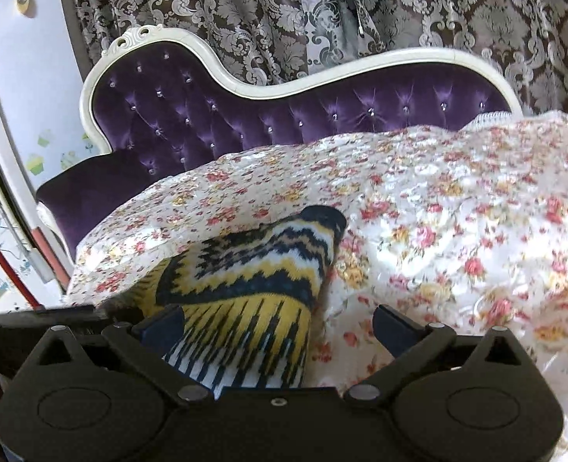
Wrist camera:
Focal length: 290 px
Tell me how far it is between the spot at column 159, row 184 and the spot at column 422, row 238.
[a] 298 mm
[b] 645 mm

[b] 645 mm

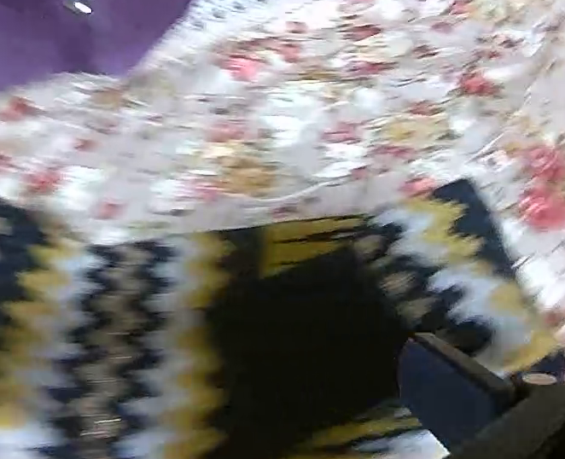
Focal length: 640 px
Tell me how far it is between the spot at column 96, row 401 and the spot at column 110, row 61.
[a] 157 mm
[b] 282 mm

[b] 282 mm

